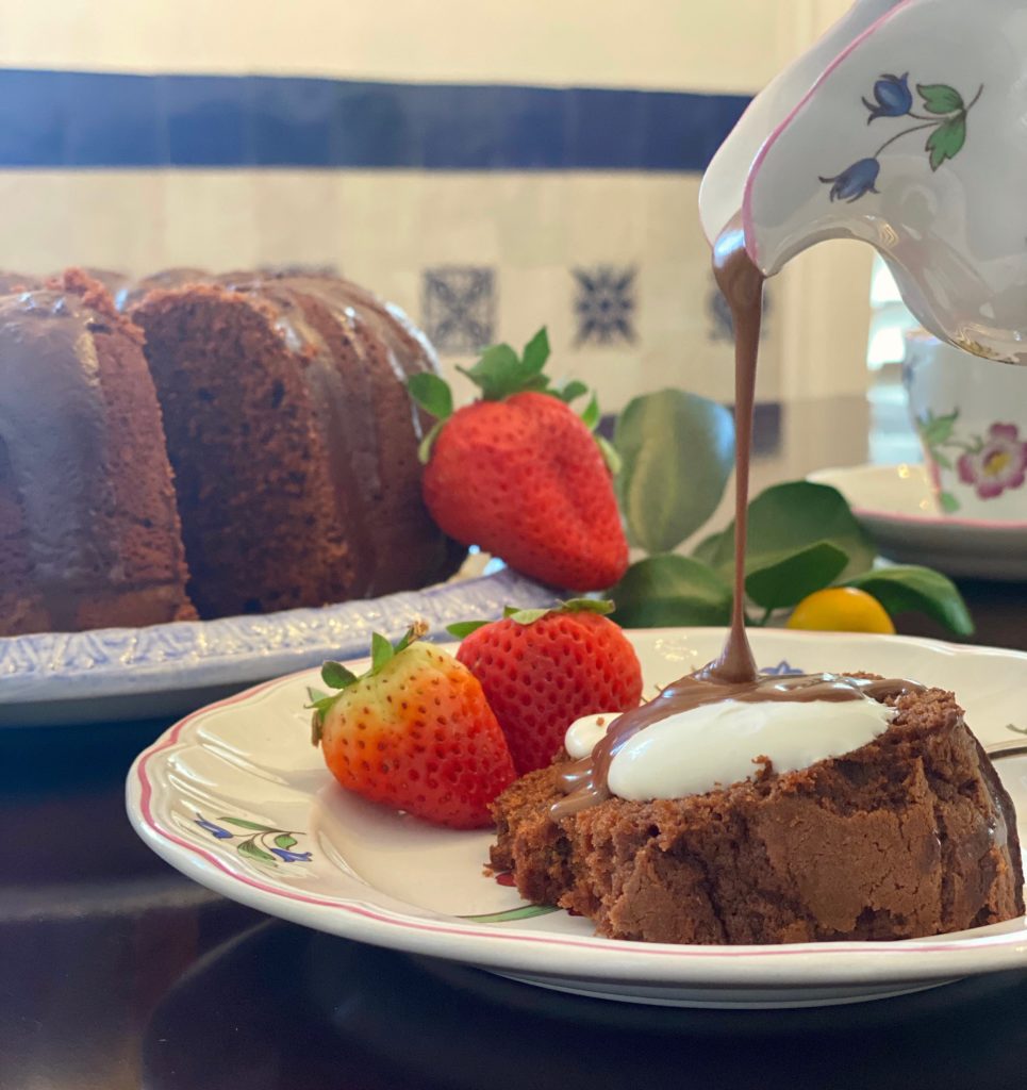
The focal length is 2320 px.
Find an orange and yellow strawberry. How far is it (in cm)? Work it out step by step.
Pixel: (414, 735)
Opposite edges: (325, 665), (493, 798)
Apparent span = sqrt((493 - 325)^2 + (798 - 665)^2) = 214 px
Physical span: about 4.2 cm
Distance = focal length * physical span / apparent span = 2320 * 4.2 / 214 = 45.5 cm
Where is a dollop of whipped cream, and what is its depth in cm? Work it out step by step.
Pixel: (727, 743)
Opposite edges: (574, 757), (894, 714)
Apparent span = sqrt((894 - 574)^2 + (757 - 714)^2) = 323 px
Physical span: about 5.6 cm
Distance = focal length * physical span / apparent span = 2320 * 5.6 / 323 = 40.2 cm
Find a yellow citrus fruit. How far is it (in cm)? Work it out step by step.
Pixel: (842, 611)
Opposite edges: (795, 609), (891, 618)
Apparent span = sqrt((891 - 795)^2 + (618 - 609)^2) = 96 px
Physical span: about 2.4 cm
Distance = focal length * physical span / apparent span = 2320 * 2.4 / 96 = 58.0 cm
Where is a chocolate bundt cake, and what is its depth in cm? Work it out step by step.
Pixel: (292, 441)
Opposite edges: (235, 274), (347, 597)
Apparent span = sqrt((347 - 235)^2 + (597 - 274)^2) = 342 px
Physical span: about 8.5 cm
Distance = focal length * physical span / apparent span = 2320 * 8.5 / 342 = 57.7 cm
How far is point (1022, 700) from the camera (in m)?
0.49
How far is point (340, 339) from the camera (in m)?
0.60
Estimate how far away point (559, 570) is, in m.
0.58
